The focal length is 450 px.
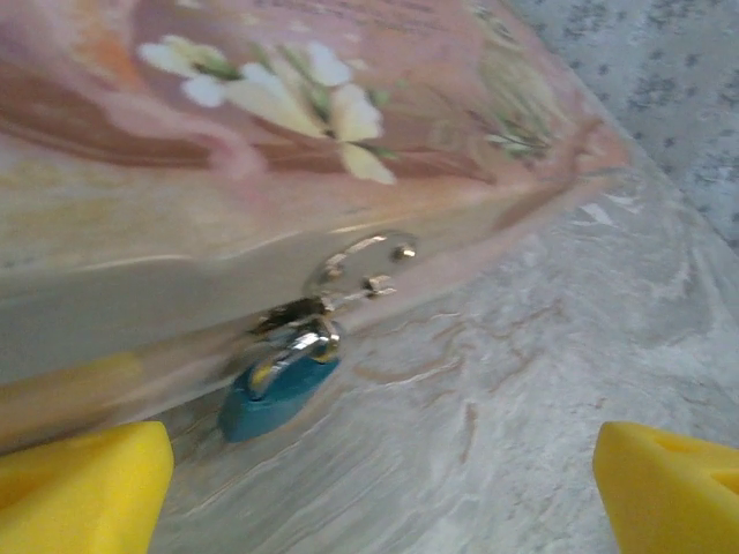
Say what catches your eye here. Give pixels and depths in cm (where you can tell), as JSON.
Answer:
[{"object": "pink illustrated box", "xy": [265, 139]}, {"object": "hasp", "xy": [352, 268], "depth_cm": 8.3}, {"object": "padlock", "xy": [275, 391], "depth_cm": 9.9}]

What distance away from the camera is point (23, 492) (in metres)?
0.070

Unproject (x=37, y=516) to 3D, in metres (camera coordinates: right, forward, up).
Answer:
(-0.045, 0.060, -0.032)

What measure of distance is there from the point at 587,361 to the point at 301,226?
209mm

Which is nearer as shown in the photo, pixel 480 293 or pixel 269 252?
pixel 269 252

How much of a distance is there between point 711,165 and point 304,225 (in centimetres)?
61.2

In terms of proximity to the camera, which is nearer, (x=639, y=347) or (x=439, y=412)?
(x=439, y=412)

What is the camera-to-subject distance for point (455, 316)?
19.4 centimetres

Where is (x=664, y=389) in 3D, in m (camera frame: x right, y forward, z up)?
(0.166, 0.258, -0.064)

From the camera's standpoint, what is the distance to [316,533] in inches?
4.74

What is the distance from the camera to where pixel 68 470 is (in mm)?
70

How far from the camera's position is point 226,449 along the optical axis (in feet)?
0.390

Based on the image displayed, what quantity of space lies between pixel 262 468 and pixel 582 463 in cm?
13.9

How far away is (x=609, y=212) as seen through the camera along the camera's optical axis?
348 millimetres

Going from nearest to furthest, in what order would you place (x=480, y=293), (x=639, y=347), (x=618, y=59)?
1. (x=480, y=293)
2. (x=639, y=347)
3. (x=618, y=59)

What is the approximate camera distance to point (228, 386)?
127 millimetres

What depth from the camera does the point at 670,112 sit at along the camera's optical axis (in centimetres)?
51.7

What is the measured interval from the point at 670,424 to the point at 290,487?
0.721 ft
